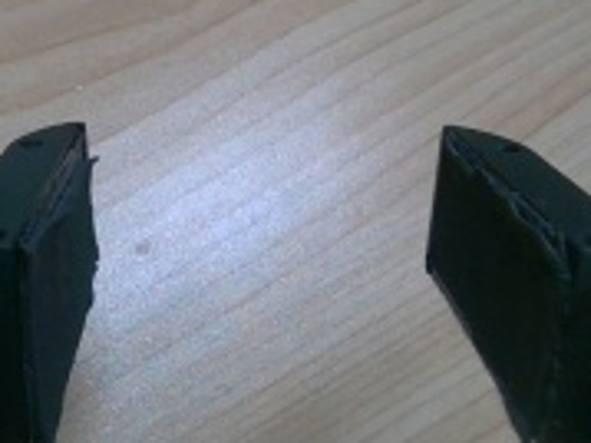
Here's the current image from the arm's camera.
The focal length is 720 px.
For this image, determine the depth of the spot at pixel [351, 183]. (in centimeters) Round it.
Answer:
16 cm
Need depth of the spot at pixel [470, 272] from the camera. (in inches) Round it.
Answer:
4 in
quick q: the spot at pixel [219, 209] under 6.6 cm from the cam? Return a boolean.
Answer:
false
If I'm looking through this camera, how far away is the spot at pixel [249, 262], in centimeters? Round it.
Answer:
15 cm
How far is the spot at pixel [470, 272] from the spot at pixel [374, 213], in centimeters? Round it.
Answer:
6 cm
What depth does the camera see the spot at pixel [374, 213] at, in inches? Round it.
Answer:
6 in
